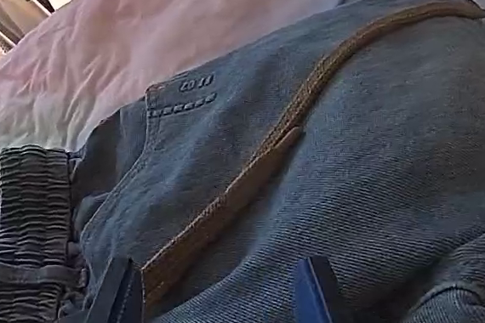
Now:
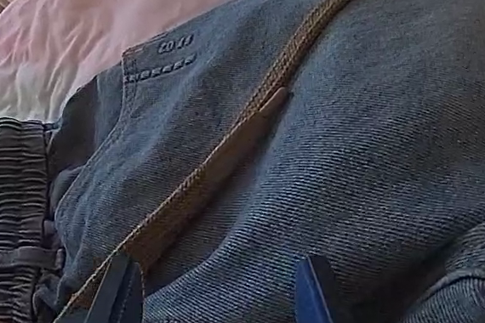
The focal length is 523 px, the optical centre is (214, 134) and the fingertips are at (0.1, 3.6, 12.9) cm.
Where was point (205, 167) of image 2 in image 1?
[225, 196]
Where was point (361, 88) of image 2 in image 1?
[366, 129]
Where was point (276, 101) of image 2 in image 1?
[290, 139]
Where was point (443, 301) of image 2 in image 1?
[431, 308]
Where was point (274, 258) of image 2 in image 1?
[289, 274]
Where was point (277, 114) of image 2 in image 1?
[291, 150]
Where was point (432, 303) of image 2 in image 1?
[422, 311]
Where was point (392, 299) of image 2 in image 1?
[390, 308]
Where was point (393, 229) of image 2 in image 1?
[391, 250]
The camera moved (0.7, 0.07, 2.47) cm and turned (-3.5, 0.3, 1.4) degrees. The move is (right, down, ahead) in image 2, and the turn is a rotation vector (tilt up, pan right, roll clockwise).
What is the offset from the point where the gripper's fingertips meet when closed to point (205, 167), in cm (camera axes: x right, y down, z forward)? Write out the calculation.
In image 1: (225, 196)
Lens distortion: small
Without the rotation = (225, 196) rotated by (3.5, -0.3, -1.4) degrees = (223, 164)
Disparity in x = 223 − 205 = 18 px
Pixels from centre = 223 − 214 = 9 px
Depth = (focal length × move right − pixels from centre × move ahead) / disparity = (523 × 0.7 − 9 × 2.47) / 18 = (366.1 − 22.23) / 18 = 343.87 / 18 = 19.1 cm
Right of the camera = (x − centre x) × depth / focal length = (205 − 214) × 19.1 / 523 = -0.3 cm
Down from the camera = (y − centre y) × depth / focal length = (167 − 134) × 19.1 / 523 = 1.2 cm
From the fingertips = (right, down, depth) − fingertips = (-0.3, 1.2, 19.1) − (0.1, 3.6, 12.9) = (-0.4, -2.4, 6.2) cm
Would the fingertips close on that exact spot? no
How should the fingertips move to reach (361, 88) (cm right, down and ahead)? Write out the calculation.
In image 1: (366, 129)
Lens distortion: small
Without the rotation = (366, 129) rotated by (3.5, -0.3, -1.4) degrees = (363, 93)
Disparity in y = 93 − 88 = 5 px, too small to triangulate
Depth ≈ 16.2 cm
Right of the camera ≈ 4.7 cm
Down from the camera ≈ -1.5 cm
From the fingertips = (right, down, depth) − fingertips = (4.7, -1.5, 16.2) − (0.1, 3.6, 12.9) = (4.6, -5.1, 3.3) cm
Would the fingertips close on that exact spot? no
